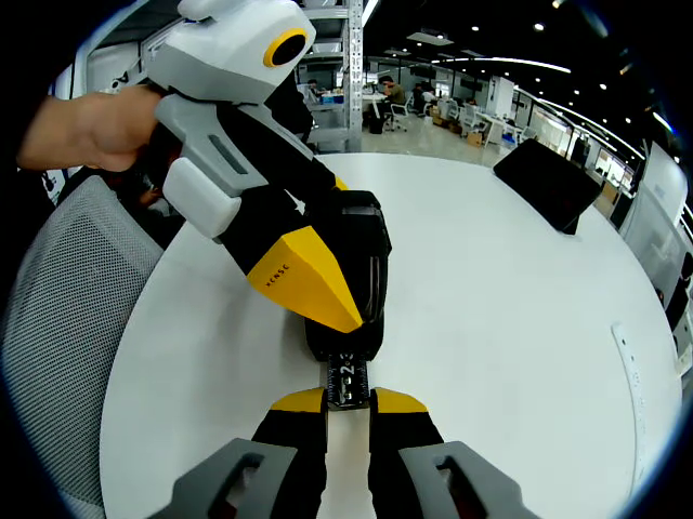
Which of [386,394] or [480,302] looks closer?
[386,394]

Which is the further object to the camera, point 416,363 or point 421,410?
point 416,363

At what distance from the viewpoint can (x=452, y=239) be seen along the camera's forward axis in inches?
9.37

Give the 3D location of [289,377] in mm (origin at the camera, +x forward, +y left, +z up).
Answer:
(139, 39, -67)

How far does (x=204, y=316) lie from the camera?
172 millimetres

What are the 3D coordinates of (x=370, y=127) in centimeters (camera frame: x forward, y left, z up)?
(336.2, -38.2, 261.0)

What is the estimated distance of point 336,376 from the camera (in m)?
0.12

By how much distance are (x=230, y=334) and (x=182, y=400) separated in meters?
0.07

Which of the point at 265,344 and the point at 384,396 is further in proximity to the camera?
the point at 265,344

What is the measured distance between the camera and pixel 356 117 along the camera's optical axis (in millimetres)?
794

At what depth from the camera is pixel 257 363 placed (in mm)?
144

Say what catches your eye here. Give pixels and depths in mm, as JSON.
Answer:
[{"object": "blade", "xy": [348, 378], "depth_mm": 115}, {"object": "case", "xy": [354, 269], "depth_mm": 115}]

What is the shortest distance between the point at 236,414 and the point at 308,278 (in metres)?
0.11

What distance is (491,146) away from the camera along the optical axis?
10.566ft

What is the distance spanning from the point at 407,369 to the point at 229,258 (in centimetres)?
20.3

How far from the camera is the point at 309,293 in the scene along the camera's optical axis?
3.34 inches

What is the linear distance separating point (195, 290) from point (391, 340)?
0.621ft

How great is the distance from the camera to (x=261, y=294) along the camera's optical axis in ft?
0.62
